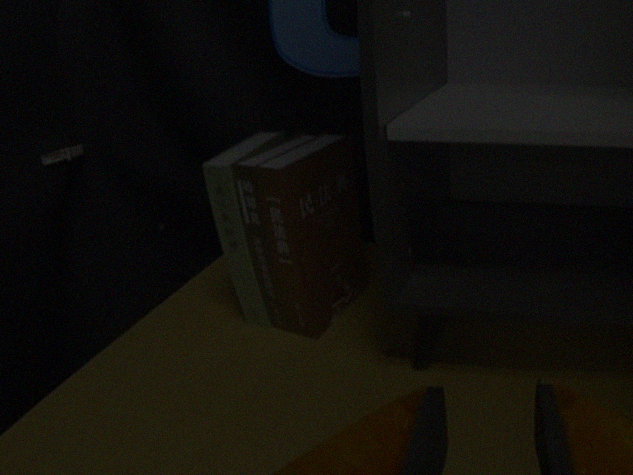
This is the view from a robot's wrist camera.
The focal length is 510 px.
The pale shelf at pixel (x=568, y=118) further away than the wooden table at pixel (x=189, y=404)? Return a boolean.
false
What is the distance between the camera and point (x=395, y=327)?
67.8 centimeters
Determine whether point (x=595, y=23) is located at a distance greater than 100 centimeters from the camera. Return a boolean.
false
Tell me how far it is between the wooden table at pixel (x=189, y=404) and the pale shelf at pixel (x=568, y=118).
57.9 centimeters
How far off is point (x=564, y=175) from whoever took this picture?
67.2 centimeters
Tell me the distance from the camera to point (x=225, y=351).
69.3 centimeters
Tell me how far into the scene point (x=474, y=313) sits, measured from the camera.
49.4 centimeters
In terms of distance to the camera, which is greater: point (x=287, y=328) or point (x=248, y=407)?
point (x=287, y=328)
